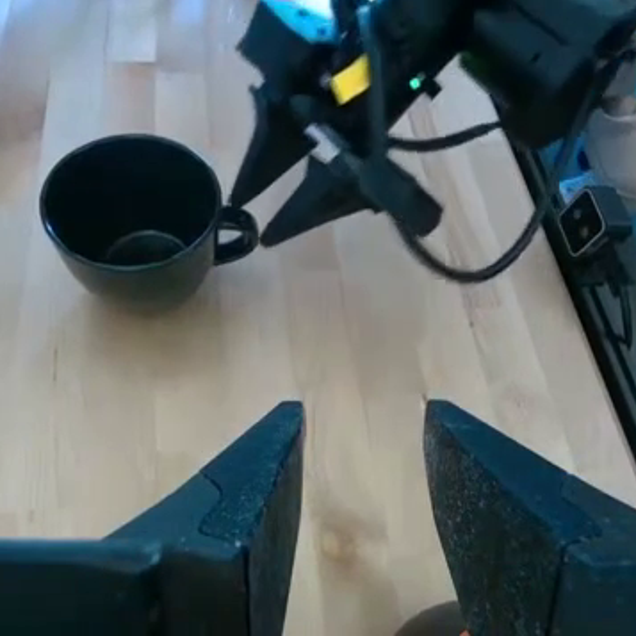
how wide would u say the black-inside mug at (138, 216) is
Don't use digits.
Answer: Eleven centimetres.
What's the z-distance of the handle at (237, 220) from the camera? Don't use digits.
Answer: Forty centimetres.
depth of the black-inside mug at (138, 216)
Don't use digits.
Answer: Forty-three centimetres.
